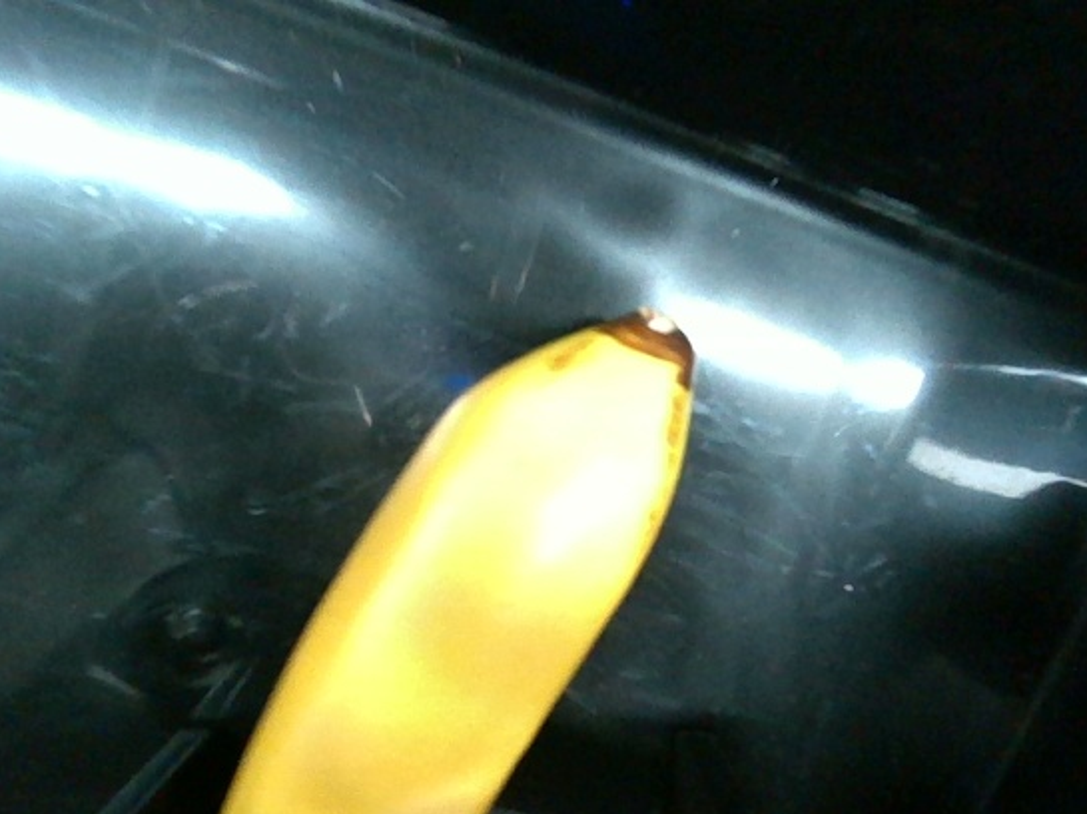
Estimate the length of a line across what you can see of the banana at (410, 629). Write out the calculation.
Real span ≈ 3.5 cm
Opposite edges: (332, 584), (551, 711)
Span in pixels = √((551 − 332)² + (711 − 584)²) = 253 px
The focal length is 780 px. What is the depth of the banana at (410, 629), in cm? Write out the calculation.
Distance = focal length × real span / span in pixels = 780 × 3.5 / 253 = 10.8 cm
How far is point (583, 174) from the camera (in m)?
0.123
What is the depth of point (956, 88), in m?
0.098
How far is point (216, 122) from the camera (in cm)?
12.2
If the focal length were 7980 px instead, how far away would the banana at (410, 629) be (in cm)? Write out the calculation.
Distance = focal length × real span / span in pixels = 7980 × 3.5 / 253 = 110.4 cm
